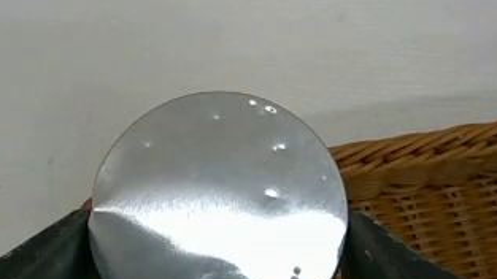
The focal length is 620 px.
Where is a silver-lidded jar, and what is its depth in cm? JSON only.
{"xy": [216, 184], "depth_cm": 13.3}
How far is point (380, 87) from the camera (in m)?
0.377
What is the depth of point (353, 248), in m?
0.129
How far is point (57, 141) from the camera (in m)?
0.355
